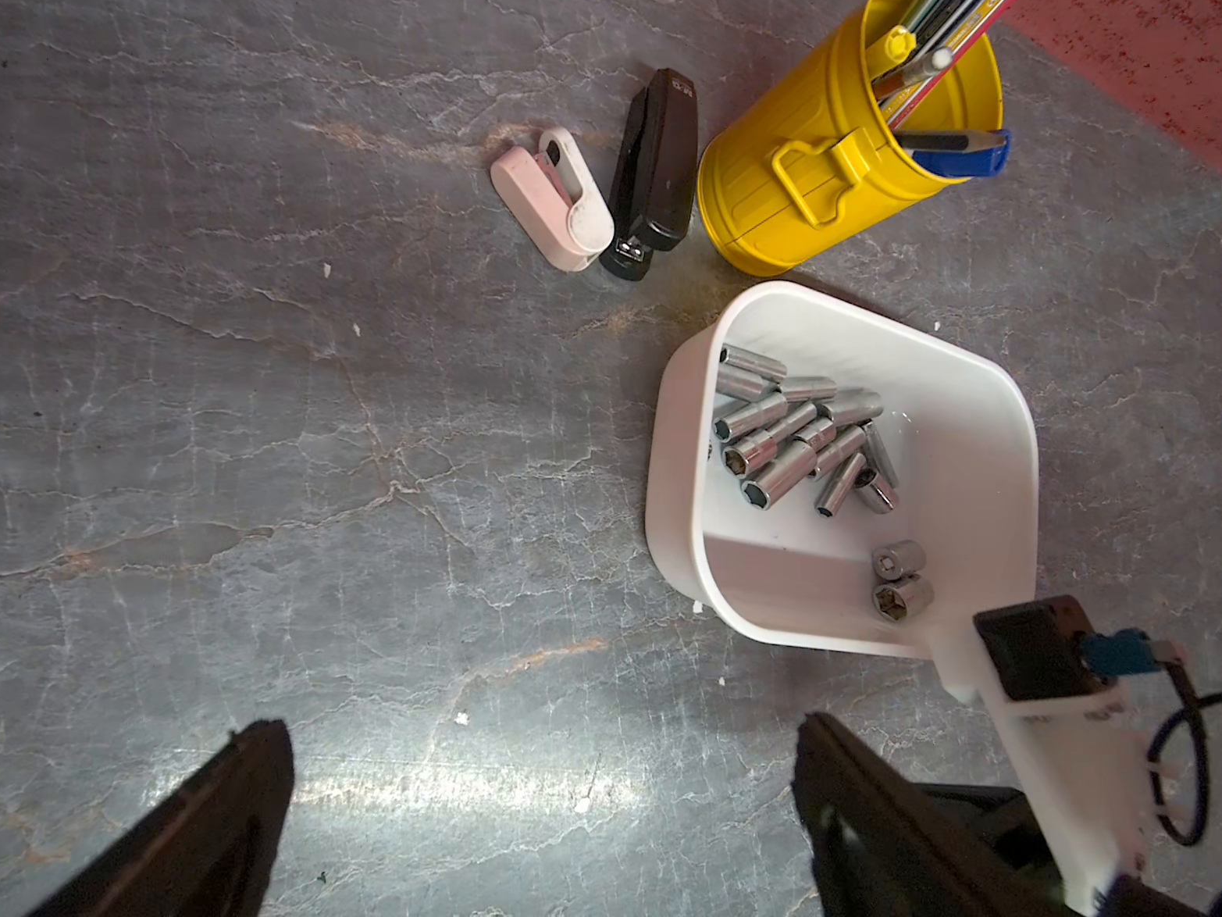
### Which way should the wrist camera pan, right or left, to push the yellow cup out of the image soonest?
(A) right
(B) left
B

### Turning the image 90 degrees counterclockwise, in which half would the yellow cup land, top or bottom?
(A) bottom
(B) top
B

